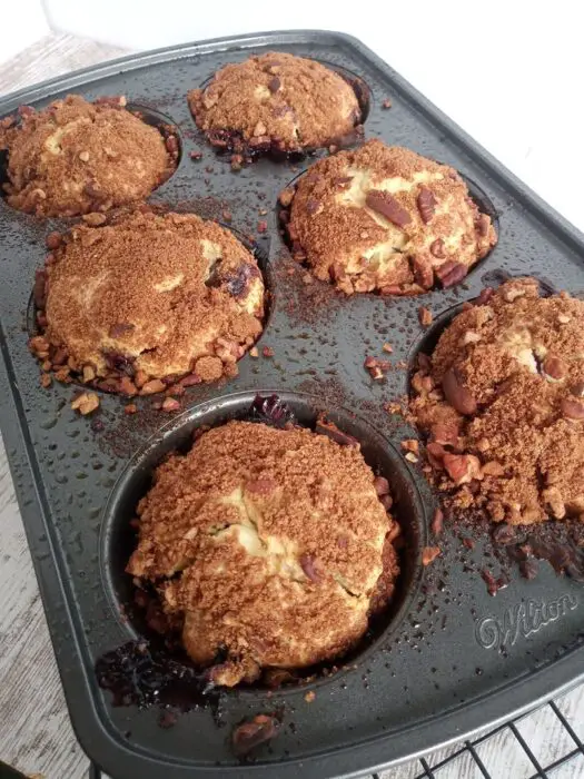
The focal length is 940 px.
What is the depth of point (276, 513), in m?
0.28
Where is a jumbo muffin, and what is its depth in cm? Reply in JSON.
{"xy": [267, 546], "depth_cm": 28.0}
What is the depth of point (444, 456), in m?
0.30
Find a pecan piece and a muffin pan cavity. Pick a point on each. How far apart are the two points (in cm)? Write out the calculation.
Pecan piece: pixel (457, 393), depth: about 31.4 cm
Muffin pan cavity: pixel (307, 418), depth: about 32.5 cm
Gap across the image: about 5.1 cm
Depth gap = 32.5 - 31.4 = 1.1 cm
Straight-line distance = sqrt(gap across the image^2 + depth gap^2) = sqrt(5.1^2 + 1.1^2) = 5.2 cm
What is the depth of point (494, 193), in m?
0.38
